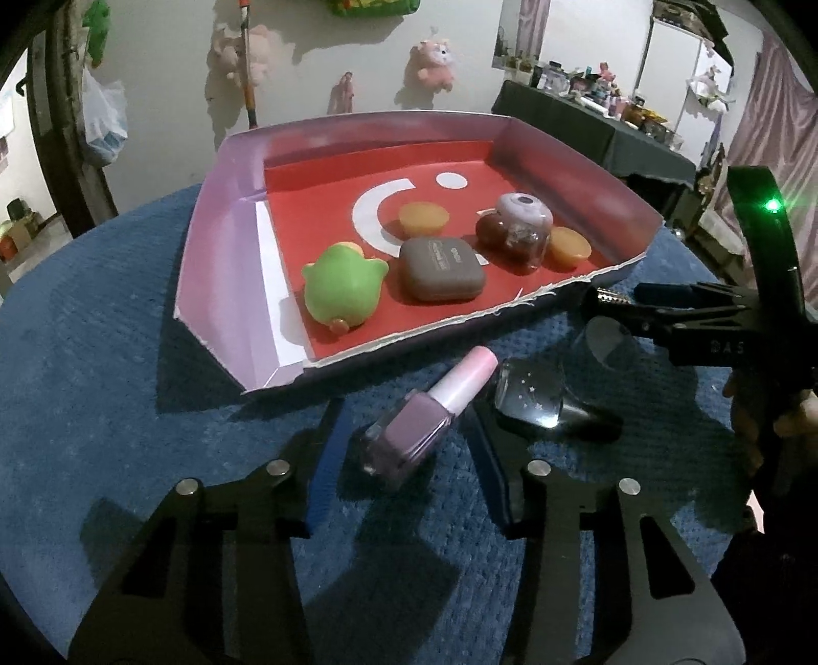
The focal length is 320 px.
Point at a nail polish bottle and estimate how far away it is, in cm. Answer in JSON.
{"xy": [402, 439], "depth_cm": 10.8}
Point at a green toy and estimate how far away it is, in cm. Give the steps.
Location: (342, 285)
Endpoints: (317, 321), (362, 253)
Size in pixels = √((362 − 317)² + (321 − 253)²) = 82 px
True size ≈ 4.2 cm
Depth = focal length × true size / size in pixels = 320 × 4.2 / 82 = 16.4 cm
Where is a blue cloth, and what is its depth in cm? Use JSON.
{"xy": [435, 582], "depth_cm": 9.8}
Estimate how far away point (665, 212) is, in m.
1.49
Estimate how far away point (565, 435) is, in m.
0.14
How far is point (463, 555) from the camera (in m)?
0.11
